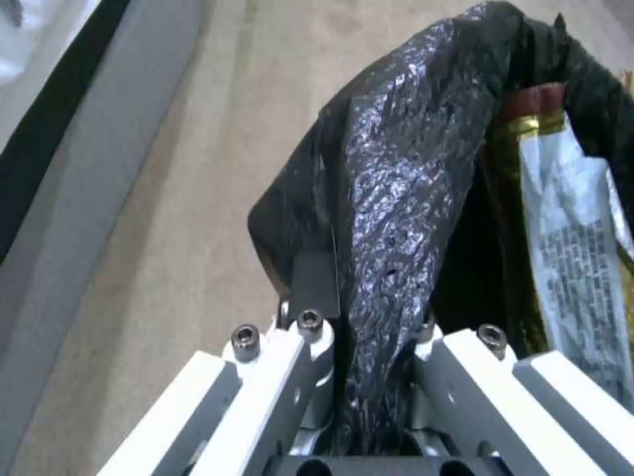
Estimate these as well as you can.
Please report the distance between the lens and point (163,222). roughly 0.64 m
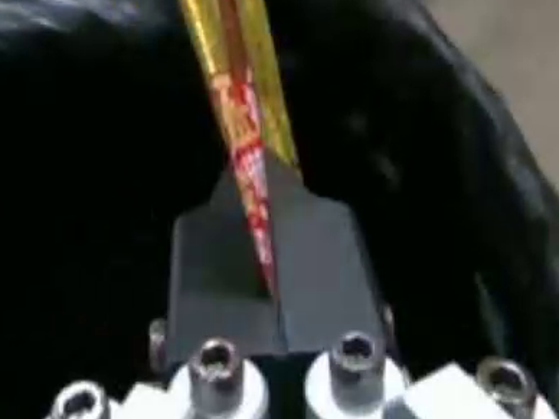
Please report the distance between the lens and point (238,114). roughly 0.12 m
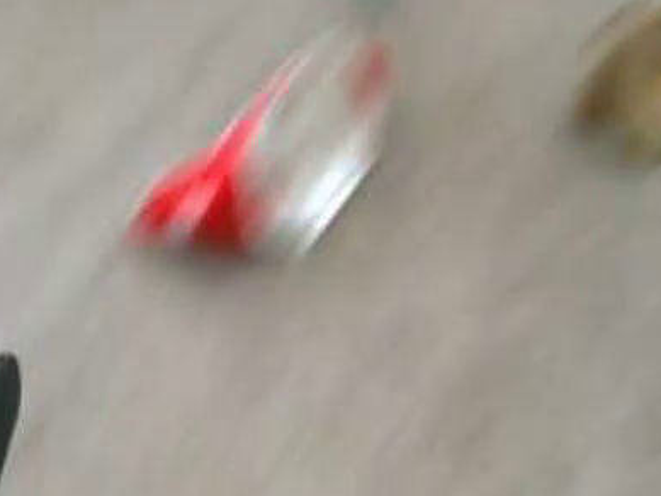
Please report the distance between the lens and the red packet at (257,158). roughly 0.54 m
